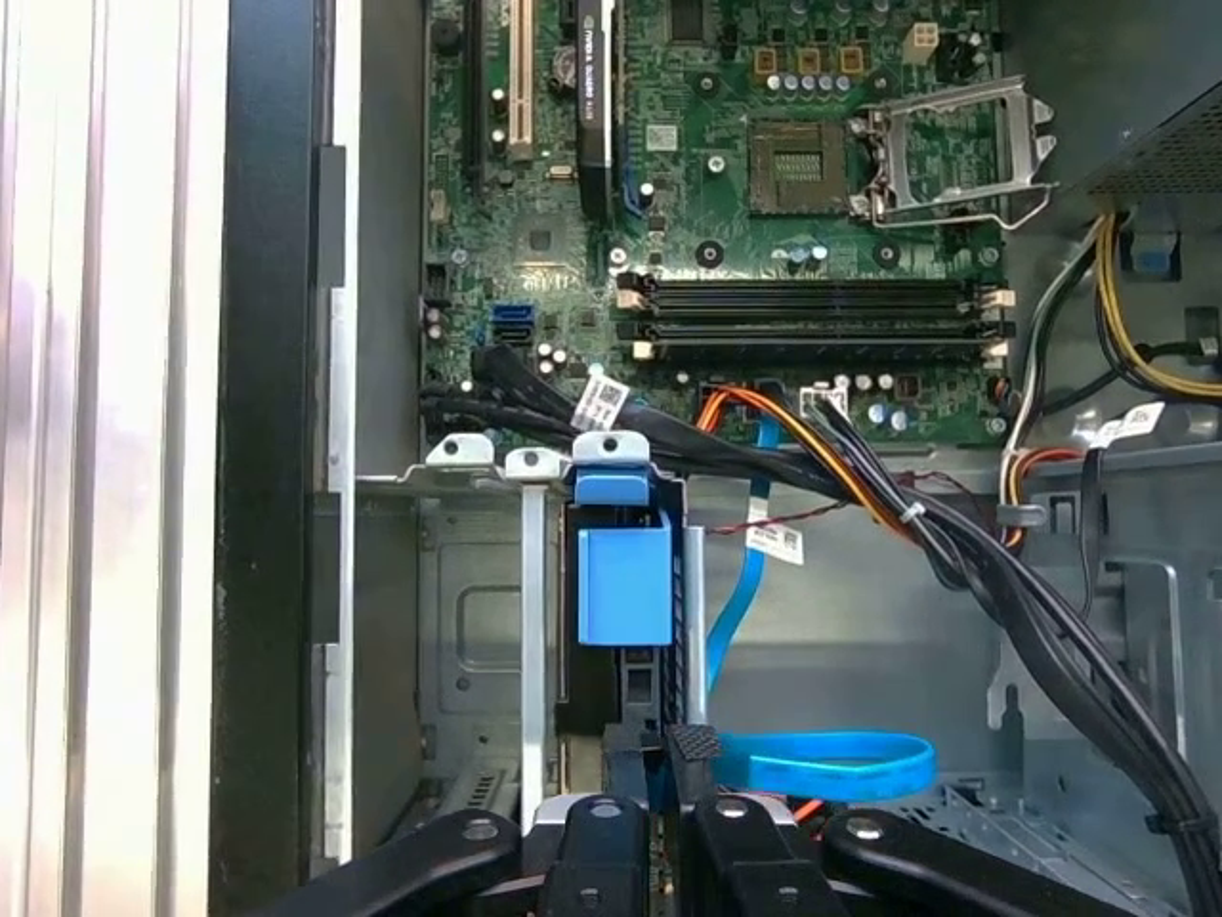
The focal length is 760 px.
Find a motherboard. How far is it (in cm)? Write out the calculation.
Location: (655, 167)
Opposite edges: (428, 222), (995, 222)
Span in the image = 995 - 428 = 567 px
True span ≈ 24.2 cm
Depth = focal length × true span / span in the image = 760 × 24.2 / 567 = 32.4 cm
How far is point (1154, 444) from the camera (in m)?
0.232
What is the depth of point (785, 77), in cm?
32.6
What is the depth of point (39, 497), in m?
0.332
